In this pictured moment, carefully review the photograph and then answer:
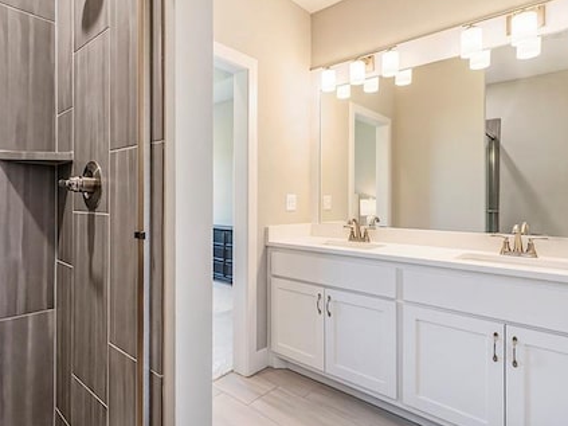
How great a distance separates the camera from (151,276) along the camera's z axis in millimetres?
891

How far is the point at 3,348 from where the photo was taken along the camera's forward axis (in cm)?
122

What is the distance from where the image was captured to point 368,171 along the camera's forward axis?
2.62 m

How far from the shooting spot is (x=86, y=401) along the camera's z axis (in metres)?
1.20

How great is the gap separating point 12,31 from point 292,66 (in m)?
1.89

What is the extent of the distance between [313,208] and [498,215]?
1.18 meters

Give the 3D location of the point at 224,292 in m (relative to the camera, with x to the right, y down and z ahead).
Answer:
(-0.77, 0.98, 4.45)

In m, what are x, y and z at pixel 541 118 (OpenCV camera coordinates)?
(1.34, -0.51, 2.04)

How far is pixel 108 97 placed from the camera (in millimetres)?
1028

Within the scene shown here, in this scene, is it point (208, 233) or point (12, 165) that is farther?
point (12, 165)

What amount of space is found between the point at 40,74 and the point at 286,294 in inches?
73.9

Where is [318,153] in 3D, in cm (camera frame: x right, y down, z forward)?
(25, -47, 279)

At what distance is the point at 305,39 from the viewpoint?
2764mm

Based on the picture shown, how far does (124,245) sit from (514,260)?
1.89m

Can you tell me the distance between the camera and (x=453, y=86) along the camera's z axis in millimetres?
2311

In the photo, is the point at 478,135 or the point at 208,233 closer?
the point at 208,233

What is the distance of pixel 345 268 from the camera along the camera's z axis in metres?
2.14

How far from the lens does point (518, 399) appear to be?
168 centimetres

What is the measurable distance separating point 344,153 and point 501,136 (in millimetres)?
950

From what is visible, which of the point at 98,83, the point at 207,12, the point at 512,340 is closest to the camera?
the point at 207,12

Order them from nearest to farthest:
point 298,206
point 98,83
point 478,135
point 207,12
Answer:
point 207,12 → point 98,83 → point 478,135 → point 298,206

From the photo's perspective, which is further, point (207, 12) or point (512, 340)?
point (512, 340)

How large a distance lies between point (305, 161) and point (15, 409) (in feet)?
7.39
